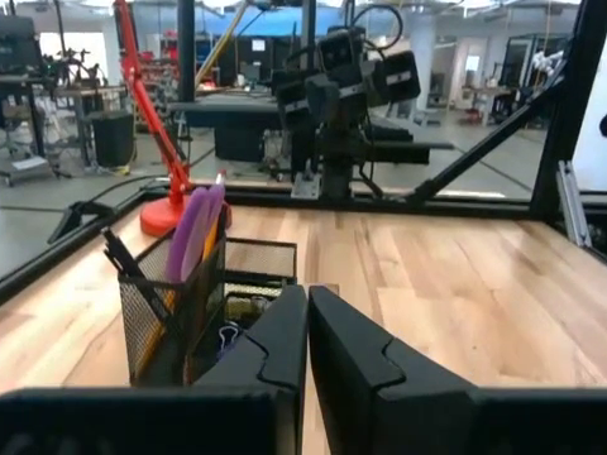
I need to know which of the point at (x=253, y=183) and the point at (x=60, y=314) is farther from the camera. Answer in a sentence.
The point at (x=253, y=183) is further.
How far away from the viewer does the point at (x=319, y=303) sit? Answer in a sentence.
It's 9.3 cm away.
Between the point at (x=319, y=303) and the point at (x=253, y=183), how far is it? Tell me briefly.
Just about 74.0 cm.
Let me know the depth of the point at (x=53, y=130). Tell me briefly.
Somewhere near 376.4 cm.
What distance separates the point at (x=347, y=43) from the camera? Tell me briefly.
53.4 cm.
